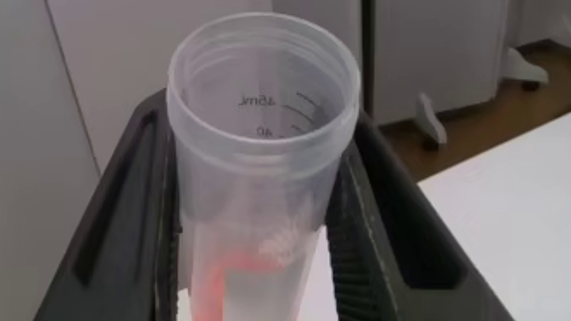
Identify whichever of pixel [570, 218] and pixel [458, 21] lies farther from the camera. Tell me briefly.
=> Farther: pixel [458, 21]
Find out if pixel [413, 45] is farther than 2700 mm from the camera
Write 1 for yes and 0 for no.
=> 0
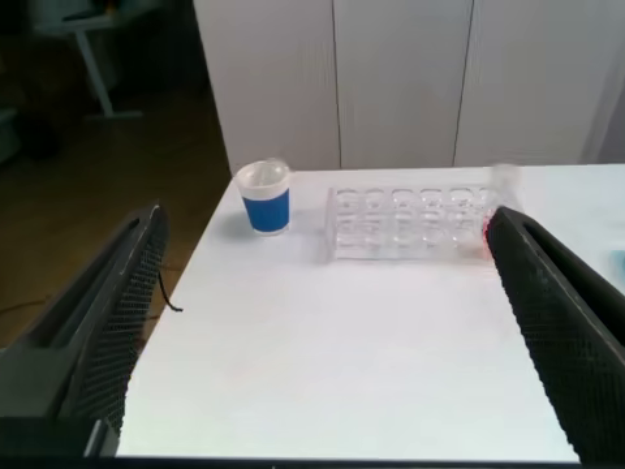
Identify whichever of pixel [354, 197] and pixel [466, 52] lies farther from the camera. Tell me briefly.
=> Farther: pixel [466, 52]
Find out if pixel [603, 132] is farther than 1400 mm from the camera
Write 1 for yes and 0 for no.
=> 0
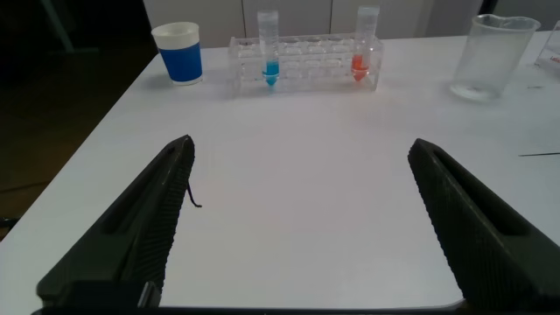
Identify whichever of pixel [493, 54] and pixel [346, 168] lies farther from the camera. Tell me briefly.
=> Farther: pixel [493, 54]
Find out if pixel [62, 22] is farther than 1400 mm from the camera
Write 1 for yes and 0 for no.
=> 1
